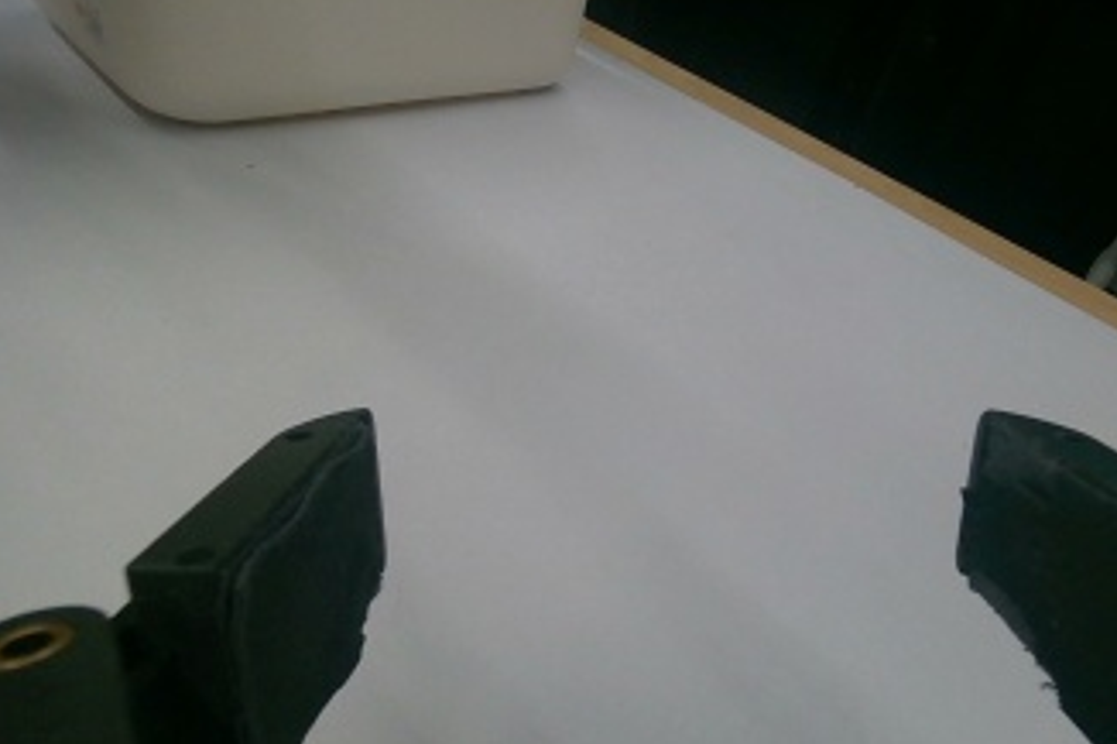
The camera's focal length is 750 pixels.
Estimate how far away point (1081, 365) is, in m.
0.329
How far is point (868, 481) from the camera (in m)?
0.239
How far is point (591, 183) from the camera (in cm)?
36.0
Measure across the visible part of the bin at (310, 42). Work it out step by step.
Real size ≈ 23.9 cm
Edge pixels: (80, 56), (573, 56)
Apparent size = 573 − 80 = 493 px
